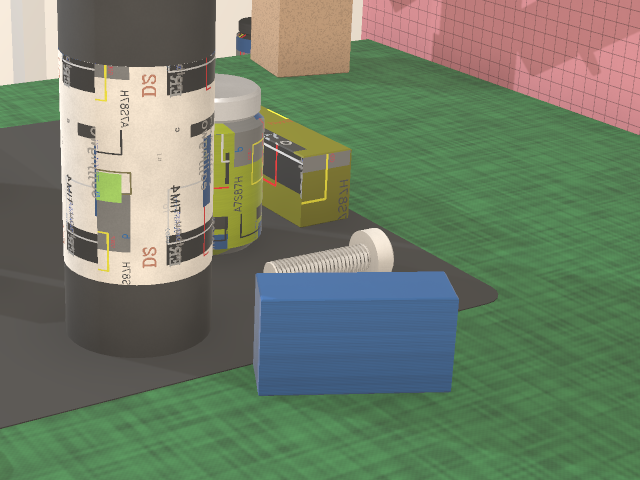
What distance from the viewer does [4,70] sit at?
324.8cm

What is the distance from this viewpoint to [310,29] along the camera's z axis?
3.940ft

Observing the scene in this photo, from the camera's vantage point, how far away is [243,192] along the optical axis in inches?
31.76

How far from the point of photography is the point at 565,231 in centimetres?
88.4

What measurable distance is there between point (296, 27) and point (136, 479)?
67.6 cm

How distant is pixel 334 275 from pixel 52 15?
2.724 meters

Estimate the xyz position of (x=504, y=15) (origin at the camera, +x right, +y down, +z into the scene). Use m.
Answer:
(0.160, -0.195, 1.193)

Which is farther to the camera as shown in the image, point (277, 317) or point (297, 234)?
point (297, 234)

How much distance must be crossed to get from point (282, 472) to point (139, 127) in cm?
17.6

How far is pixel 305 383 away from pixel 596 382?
0.487 ft

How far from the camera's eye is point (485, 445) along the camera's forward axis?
62.5cm

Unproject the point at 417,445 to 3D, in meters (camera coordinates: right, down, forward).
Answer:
(0.044, 0.093, 0.622)

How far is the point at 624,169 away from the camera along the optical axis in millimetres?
1008

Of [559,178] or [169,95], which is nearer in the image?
[169,95]

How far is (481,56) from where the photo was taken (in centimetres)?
122.6

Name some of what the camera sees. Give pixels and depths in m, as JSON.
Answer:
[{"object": "bolt", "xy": [351, 258], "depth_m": 0.775}]

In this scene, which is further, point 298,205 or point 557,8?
point 557,8

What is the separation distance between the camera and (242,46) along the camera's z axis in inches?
74.65
